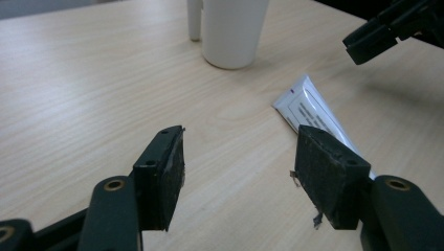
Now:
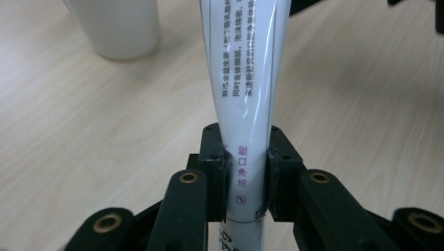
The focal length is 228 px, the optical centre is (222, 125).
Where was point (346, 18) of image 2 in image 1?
[406, 67]
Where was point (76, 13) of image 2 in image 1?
[211, 26]
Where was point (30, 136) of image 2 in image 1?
[156, 102]
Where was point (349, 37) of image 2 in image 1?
[412, 79]
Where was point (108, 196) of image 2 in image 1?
[212, 150]
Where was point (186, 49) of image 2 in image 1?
[273, 69]
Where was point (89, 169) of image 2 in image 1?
[198, 130]
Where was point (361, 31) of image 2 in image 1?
[424, 77]
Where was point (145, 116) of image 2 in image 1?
[242, 104]
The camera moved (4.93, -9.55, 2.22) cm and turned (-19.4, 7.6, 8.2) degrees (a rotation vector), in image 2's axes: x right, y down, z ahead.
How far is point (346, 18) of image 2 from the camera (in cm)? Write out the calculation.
Match in image 1: (406, 67)
Lens distortion: small
Corrected for the turn = (406, 67) rotated by (19.4, -7.6, -8.2) degrees = (371, -43)
Disparity in y = -43 - 18 = -61 px
Pixels from centre = -43 - 125 = -168 px
Depth = (focal length * move down - pixels from centre * move ahead) / disparity = (228 * (-9.55) - (-168) * 2.22) / (-61) = (-2177.4 - (-372.96)) / (-61) = -1804.44 / (-61) = 29.6 cm
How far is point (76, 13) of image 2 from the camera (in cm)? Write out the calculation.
Match in image 1: (211, 26)
Lens distortion: small
Corrected for the turn = (211, 26) rotated by (19.4, -7.6, -8.2) degrees = (149, -84)
Disparity in y = -84 - 13 = -97 px
Pixels from centre = -84 - 125 = -209 px
Depth = (focal length * move down - pixels from centre * move ahead) / disparity = (228 * (-9.55) - (-209) * 2.22) / (-97) = (-2177.4 - (-463.98)) / (-97) = -1713.42 / (-97) = 17.7 cm
